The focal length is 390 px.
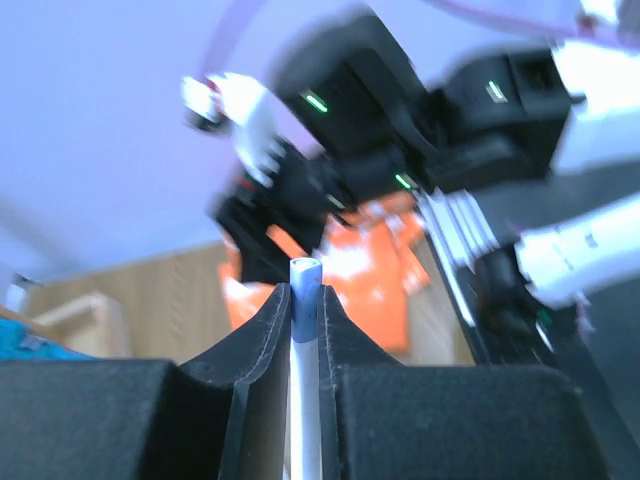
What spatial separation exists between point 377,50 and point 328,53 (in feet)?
0.09

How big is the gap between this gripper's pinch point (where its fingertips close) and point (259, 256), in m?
0.17

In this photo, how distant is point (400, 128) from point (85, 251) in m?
0.71

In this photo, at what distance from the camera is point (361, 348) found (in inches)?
3.37

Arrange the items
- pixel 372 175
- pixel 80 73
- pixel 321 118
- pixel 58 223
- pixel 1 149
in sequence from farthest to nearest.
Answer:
pixel 58 223 > pixel 1 149 > pixel 80 73 > pixel 372 175 > pixel 321 118

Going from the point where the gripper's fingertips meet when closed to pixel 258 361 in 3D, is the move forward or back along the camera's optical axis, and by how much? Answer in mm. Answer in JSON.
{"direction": "back", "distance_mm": 72}

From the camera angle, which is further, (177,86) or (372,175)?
(177,86)

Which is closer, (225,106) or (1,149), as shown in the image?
(225,106)

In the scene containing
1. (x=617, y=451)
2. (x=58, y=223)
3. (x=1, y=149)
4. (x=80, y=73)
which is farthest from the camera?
(x=58, y=223)

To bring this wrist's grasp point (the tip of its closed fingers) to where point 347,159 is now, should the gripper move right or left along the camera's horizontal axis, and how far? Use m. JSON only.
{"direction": "right", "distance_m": 0.023}

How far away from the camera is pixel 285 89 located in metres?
0.22

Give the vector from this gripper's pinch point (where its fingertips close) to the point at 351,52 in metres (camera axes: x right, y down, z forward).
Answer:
(0.022, -0.120, 0.056)

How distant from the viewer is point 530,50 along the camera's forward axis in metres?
0.23

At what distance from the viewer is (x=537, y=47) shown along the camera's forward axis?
23.5 centimetres

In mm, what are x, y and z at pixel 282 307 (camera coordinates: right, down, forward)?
(-12, 19, 117)

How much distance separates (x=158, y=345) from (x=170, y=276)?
0.400 ft

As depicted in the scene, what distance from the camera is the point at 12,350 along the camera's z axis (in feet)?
1.32

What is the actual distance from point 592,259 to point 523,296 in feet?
0.23

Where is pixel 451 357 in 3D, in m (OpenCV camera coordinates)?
(0.167, 0.146, 0.507)

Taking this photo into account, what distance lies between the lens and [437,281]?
0.57m

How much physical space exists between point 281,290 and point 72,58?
514 mm

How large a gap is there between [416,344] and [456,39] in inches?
17.68

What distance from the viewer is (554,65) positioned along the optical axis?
225 mm

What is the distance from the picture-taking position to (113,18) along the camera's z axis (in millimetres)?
454

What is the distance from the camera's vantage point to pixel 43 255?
2.358ft

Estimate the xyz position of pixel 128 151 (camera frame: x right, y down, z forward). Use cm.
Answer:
(-29.7, -14.2, 59.4)

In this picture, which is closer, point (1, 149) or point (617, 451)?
point (617, 451)
